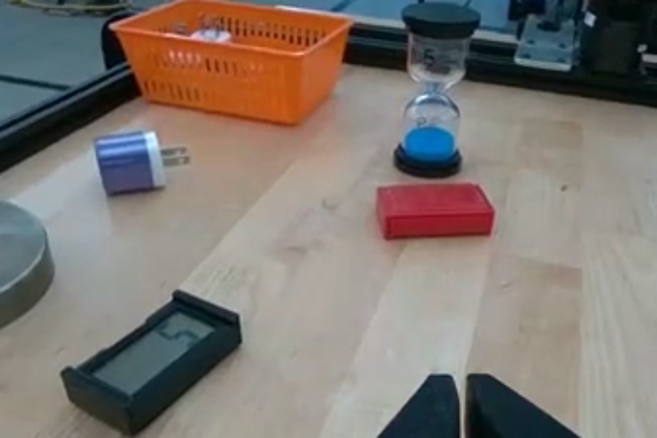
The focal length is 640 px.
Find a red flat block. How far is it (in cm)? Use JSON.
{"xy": [435, 214], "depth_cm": 34.4}
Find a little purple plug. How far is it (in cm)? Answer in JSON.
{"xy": [130, 163], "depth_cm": 35.7}
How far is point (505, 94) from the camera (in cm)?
54.6
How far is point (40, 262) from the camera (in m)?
0.285
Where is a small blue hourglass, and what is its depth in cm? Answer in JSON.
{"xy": [435, 92], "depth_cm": 39.7}
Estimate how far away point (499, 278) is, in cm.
32.5
